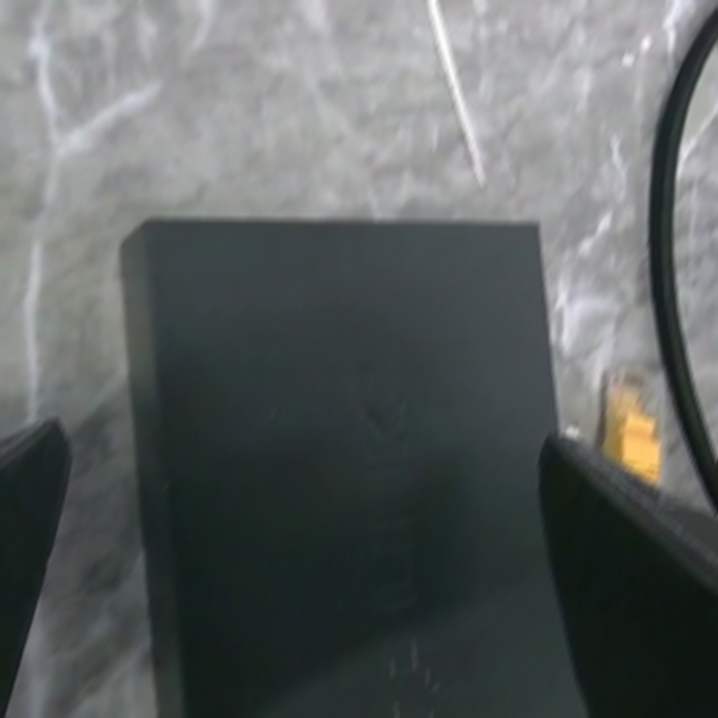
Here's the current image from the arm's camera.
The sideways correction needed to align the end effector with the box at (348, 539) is 0.009 meters to the right.
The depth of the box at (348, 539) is 0.177 meters.
